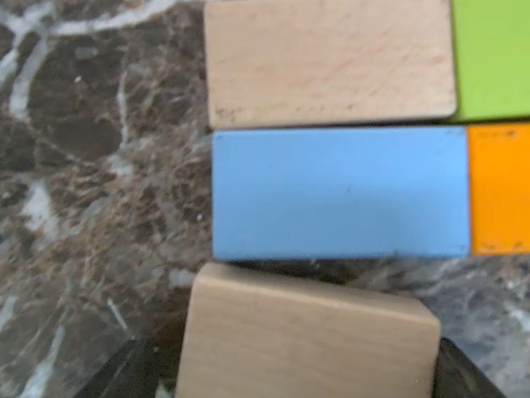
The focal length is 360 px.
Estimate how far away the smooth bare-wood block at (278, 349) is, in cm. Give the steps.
True span: about 5.8 cm
Edges: (185, 333), (432, 378)
Span in pixels = sqrt((432 - 185)^2 + (378 - 333)^2) = 251 px
Distance from the camera = focal length * true span / span in pixels = 360 * 5.8 / 251 = 8.3 cm
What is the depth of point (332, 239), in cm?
8.5
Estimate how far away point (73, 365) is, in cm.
9.9
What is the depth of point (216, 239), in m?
0.085
